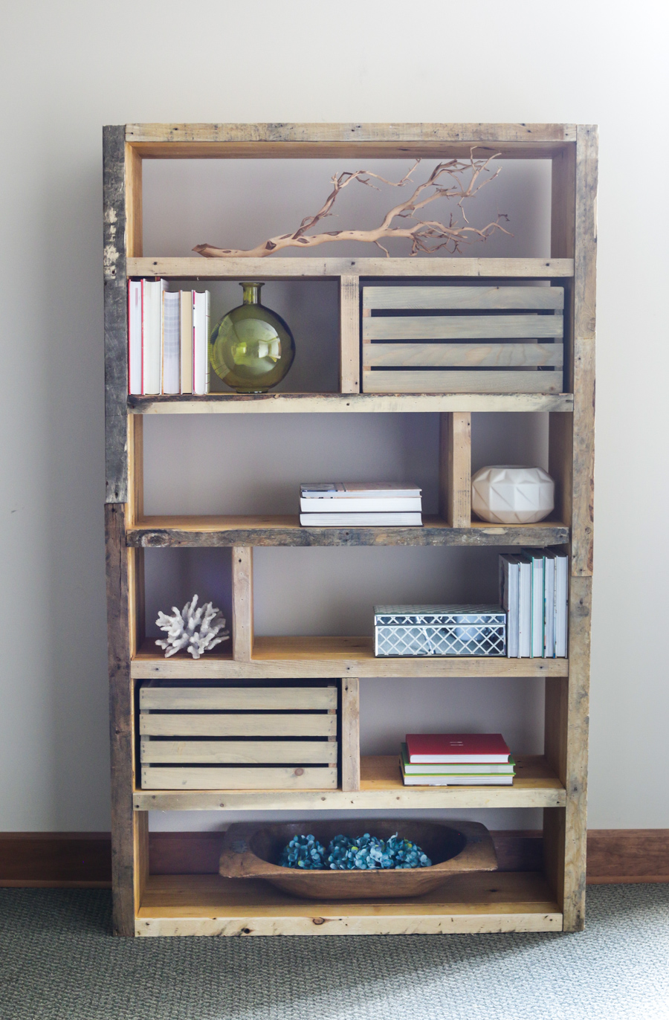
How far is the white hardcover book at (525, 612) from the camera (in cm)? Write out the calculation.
Edge pixels: (525, 555), (524, 657)
Physical span ~ 24.4 cm
Apparent span = sqrt((525 - 524)**2 + (657 - 555)**2) = 102 px
Focal length ~ 790 px
Depth = focal length * physical span / apparent span = 790 * 24.4 / 102 = 189.0 cm
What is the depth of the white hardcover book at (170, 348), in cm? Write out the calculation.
Edge pixels: (171, 292), (170, 393)
Physical span ~ 23.6 cm
Apparent span = sqrt((171 - 170)**2 + (393 - 292)**2) = 101 px
Depth = focal length * physical span / apparent span = 790 * 23.6 / 101 = 184.6 cm
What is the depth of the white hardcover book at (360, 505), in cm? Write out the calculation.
Edge pixels: (300, 505), (421, 504)
Physical span ~ 28.6 cm
Apparent span = sqrt((421 - 300)**2 + (505 - 504)**2) = 121 px
Depth = focal length * physical span / apparent span = 790 * 28.6 / 121 = 186.7 cm
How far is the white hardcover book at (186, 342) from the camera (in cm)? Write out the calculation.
Edge pixels: (186, 291), (186, 393)
Physical span ~ 23.8 cm
Apparent span = 393 - 291 = 102 px
Depth = focal length * physical span / apparent span = 790 * 23.8 / 102 = 184.3 cm
